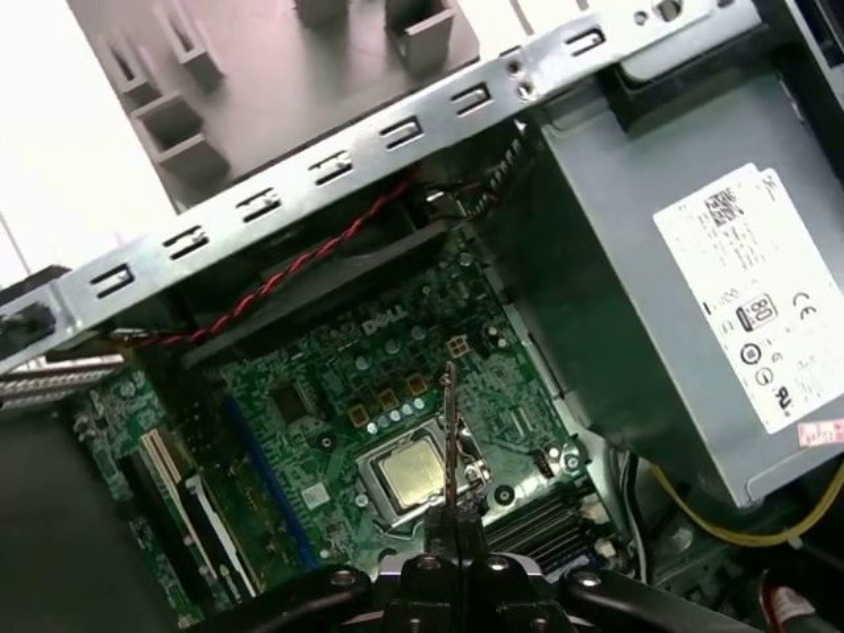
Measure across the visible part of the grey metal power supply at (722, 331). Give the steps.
True span ≈ 12.8 cm
Edge pixels: (611, 113), (797, 477)
Span in the image = √((797 − 611)² + (477 − 113)²) = 409 px
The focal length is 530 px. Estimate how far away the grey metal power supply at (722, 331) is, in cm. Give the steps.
Distance = focal length × true span / span in the image = 530 × 12.8 / 409 = 16.6 cm
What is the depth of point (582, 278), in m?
0.192
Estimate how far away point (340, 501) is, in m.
0.296
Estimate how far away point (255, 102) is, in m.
0.306
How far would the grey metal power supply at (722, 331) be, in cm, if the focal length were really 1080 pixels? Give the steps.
Distance = focal length × true span / span in the image = 1080 × 12.8 / 409 = 33.8 cm
